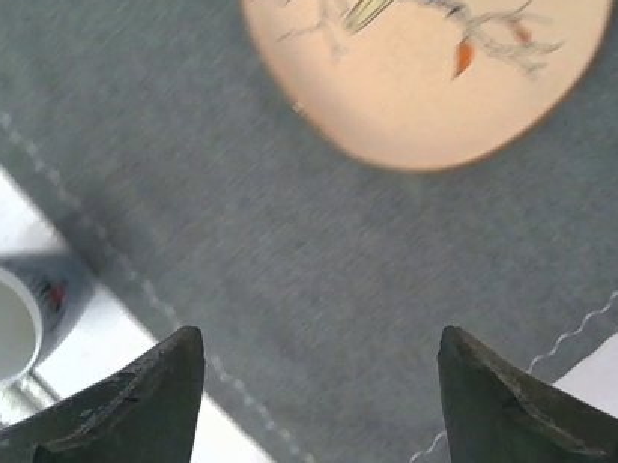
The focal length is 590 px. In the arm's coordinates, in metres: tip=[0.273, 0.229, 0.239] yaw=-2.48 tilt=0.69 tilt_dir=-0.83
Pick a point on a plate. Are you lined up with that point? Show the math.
Plate: pixel (423, 33)
Where the gripper would land if lowered vertically: (341, 223)
Gap right in the image ≈ 0.046 m
Gap up in the image ≈ 0.113 m
Image right, in the arm's axes = (cos(yaw), sin(yaw)) = (cos(-2.48), sin(-2.48)) = (-0.789, -0.614)
Image up, in the arm's axes = (-sin(yaw), cos(yaw)) = (0.614, -0.789)
Move = gap right × image right + gap up × image up = 0.046 × (-0.789, -0.614) + 0.113 × (0.614, -0.789) = (0.033, -0.117) m
Target = tip + move = (0.273, 0.229) + (0.033, -0.117) = (0.306, 0.112) m
Length of the move = √(0.033² + (-0.117)²) = 0.122 m
Lined up (within 0.02 m)? 0.122 ≥ 0.02, so no
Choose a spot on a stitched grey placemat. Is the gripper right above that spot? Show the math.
Stitched grey placemat: pixel (78, 33)
Where the gripper would land if lowered vertically: (341, 223)
Gap right in the image ≈ -0.162 m
Gap up in the image ≈ 0.116 m
Image right, in the arm's axes = (cos(yaw), sin(yaw)) = (cos(-2.48), sin(-2.48)) = (-0.789, -0.614)
Image up, in the arm's axes = (-sin(yaw), cos(yaw)) = (0.614, -0.789)
Move = gap right × image right + gap up × image up = -0.162 × (-0.789, -0.614) + 0.116 × (0.614, -0.789) = (0.199, 0.008) m
Target = tip + move = (0.273, 0.229) + (0.199, 0.008) = (0.472, 0.237) m
Length of the move = √(0.199² + 0.008²) = 0.199 m
Lined up (within 0.02 m)? 0.199 ≥ 0.02, so no
